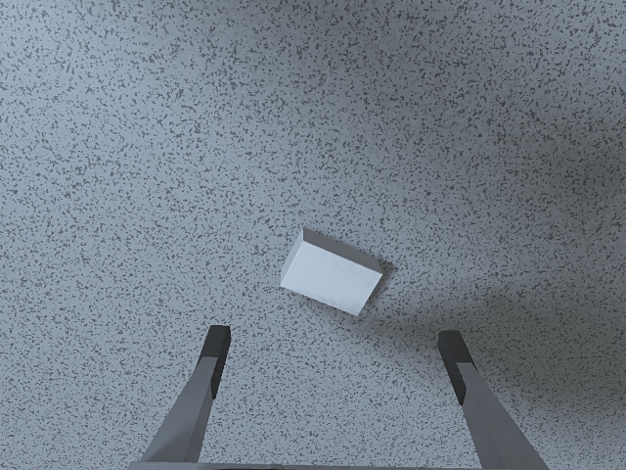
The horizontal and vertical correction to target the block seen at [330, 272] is 0.001 m to the left and 0.005 m up.
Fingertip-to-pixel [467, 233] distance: 0.091 m.
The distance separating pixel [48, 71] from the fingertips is 0.158 m.
